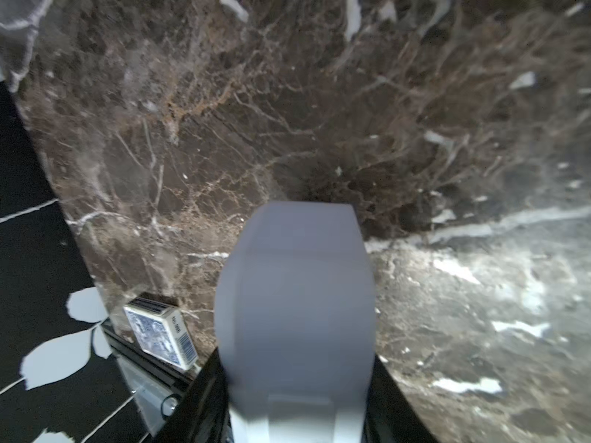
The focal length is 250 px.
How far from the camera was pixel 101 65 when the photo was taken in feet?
0.605

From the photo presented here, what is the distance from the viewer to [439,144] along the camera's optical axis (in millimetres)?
102

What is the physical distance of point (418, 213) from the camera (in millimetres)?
116

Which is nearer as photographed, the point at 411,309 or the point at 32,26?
the point at 411,309

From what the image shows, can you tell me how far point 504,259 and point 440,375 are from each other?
2.92 inches

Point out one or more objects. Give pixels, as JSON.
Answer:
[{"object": "alarm clock", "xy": [295, 306]}]

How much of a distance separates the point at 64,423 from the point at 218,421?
0.554 m

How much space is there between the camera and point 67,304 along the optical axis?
0.392m

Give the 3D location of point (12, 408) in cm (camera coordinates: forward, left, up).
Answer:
(35.4, 41.7, -25.8)

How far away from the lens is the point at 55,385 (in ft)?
1.287

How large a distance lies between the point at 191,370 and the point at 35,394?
0.290 metres

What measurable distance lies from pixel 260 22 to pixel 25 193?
16.95 inches

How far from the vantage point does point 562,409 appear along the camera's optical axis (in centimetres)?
11.8

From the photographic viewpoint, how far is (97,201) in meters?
0.274

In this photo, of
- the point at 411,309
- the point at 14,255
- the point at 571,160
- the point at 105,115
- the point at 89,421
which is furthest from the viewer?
the point at 89,421

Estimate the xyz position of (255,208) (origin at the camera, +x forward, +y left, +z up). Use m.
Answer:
(0.162, 0.027, 0.008)

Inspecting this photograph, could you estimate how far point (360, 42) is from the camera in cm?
10.2

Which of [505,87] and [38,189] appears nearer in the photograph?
[505,87]
